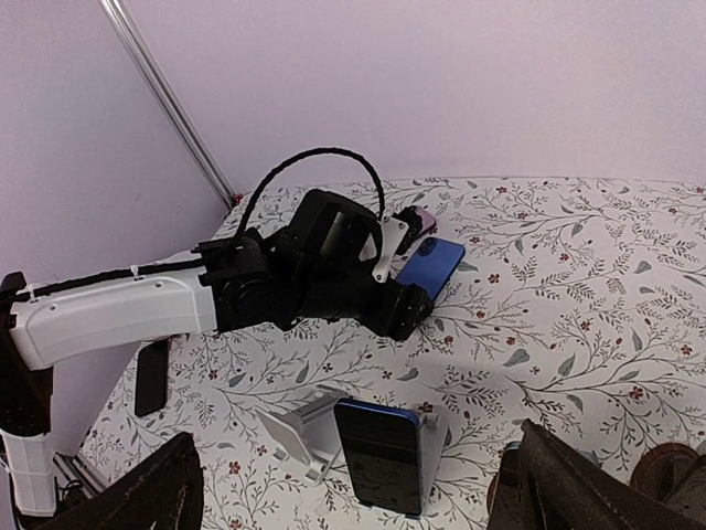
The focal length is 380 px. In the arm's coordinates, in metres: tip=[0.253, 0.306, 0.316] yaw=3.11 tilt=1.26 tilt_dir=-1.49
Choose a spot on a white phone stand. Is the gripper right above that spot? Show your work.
White phone stand: at (298, 453)
Spot straight below the gripper: (464, 526)
Error right in the image ≈ -0.161 m
Error up in the image ≈ 0.090 m
Image right, in the arm's axes = (cos(yaw), sin(yaw)) = (cos(3.11), sin(3.11)) = (-1.000, 0.032)
Image up, in the arm's axes = (-sin(yaw), cos(yaw)) = (-0.032, -1.000)
Move = error right * image right + error up * image up = -0.161 * (-1.000, 0.032) + 0.090 * (-0.032, -1.000) = (0.158, -0.095) m
New position = tip + move = (0.253, 0.306) + (0.158, -0.095) = (0.411, 0.211) m
Distance to move = sqrt(0.158^2 + (-0.095)^2) = 0.184 m
Lined up (within 0.02 m)? 0.184 >= 0.02, so no
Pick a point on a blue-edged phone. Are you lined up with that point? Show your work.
Blue-edged phone: at (378, 435)
Spot straight below the gripper: (464, 526)
Error right in the image ≈ -0.047 m
Error up in the image ≈ 0.072 m
Image right, in the arm's axes = (cos(yaw), sin(yaw)) = (cos(3.11), sin(3.11)) = (-1.000, 0.032)
Image up, in the arm's axes = (-sin(yaw), cos(yaw)) = (-0.032, -1.000)
Move = error right * image right + error up * image up = -0.047 * (-1.000, 0.032) + 0.072 * (-0.032, -1.000) = (0.045, -0.074) m
New position = tip + move = (0.253, 0.306) + (0.045, -0.074) = (0.298, 0.232) m
Distance to move = sqrt(0.045^2 + (-0.074)^2) = 0.087 m
Lined up (within 0.02 m)? 0.087 >= 0.02, so no
